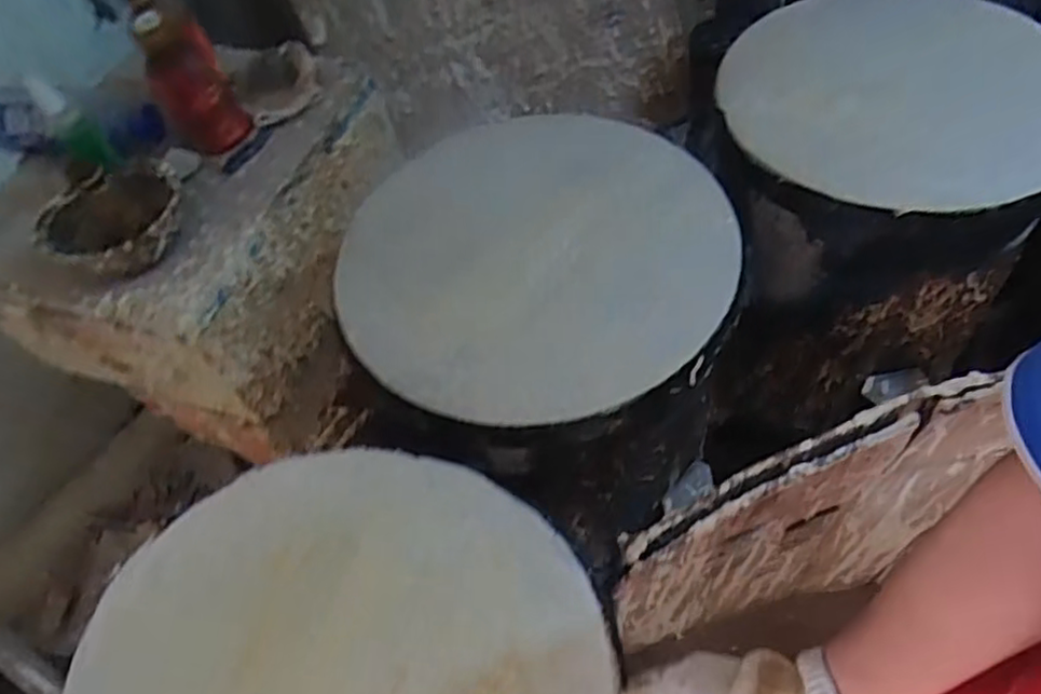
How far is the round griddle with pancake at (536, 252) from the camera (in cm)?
68.7
